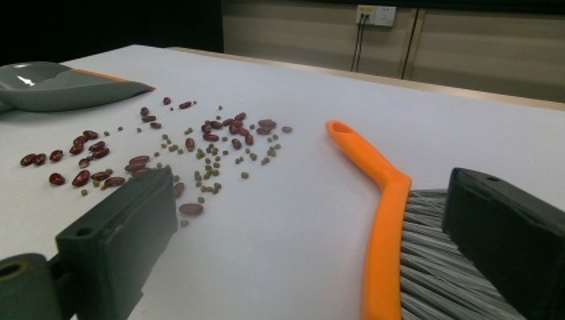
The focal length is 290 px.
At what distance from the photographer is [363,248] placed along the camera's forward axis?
171 millimetres

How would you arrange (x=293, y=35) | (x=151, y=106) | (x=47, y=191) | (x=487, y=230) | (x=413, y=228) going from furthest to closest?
1. (x=293, y=35)
2. (x=151, y=106)
3. (x=47, y=191)
4. (x=413, y=228)
5. (x=487, y=230)

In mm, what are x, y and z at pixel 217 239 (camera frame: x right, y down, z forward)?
(-39, 49, 177)

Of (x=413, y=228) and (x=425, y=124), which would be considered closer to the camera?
(x=413, y=228)

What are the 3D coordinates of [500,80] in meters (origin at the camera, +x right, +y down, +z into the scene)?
(0.917, -0.331, 1.207)

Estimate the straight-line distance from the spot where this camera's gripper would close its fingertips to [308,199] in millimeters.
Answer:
98

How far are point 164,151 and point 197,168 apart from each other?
0.05 m

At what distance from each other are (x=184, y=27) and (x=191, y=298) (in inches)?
48.06

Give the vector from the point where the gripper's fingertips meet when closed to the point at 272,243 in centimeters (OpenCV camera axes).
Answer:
(-1.5, 4.4, 6.2)

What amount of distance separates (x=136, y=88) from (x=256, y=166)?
0.23 meters

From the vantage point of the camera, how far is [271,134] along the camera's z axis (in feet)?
0.95

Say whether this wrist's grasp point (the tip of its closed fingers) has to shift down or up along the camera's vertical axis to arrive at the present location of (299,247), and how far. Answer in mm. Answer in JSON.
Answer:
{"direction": "down", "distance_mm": 46}

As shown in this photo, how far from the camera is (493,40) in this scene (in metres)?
1.17

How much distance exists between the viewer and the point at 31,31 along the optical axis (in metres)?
0.72

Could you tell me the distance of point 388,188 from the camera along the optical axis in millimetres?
197

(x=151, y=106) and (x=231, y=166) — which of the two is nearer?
(x=231, y=166)

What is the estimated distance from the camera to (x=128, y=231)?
6.8 cm

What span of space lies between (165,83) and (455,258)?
0.41m

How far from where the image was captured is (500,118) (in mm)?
319

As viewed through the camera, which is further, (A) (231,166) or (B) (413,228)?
(A) (231,166)

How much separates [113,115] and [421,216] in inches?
12.88

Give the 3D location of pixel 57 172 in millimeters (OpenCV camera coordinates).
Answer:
(-179, 11, 230)

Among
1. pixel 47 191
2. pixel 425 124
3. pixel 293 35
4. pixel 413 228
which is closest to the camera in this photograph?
pixel 413 228

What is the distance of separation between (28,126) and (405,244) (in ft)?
1.25

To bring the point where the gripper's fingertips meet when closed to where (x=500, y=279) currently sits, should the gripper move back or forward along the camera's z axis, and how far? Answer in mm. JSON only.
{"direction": "back", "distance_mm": 50}

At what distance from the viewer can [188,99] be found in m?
0.37

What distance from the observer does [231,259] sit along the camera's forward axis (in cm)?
16.5
